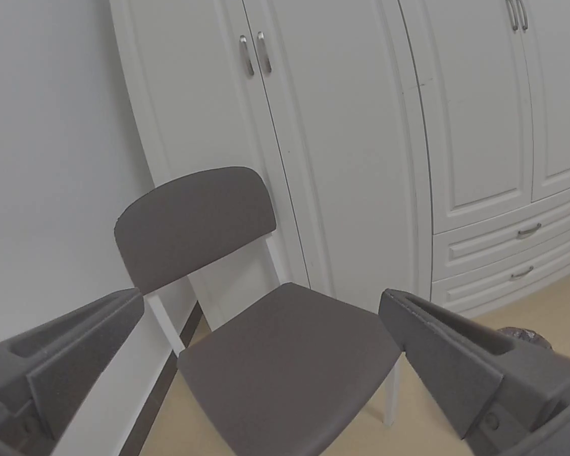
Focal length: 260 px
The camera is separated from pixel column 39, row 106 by 48.3 cm.
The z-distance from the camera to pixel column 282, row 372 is 49.8 cm.
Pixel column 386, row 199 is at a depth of 72.1 cm.
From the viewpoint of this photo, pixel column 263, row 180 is 70.8 cm away.
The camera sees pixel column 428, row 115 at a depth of 61.2 cm.
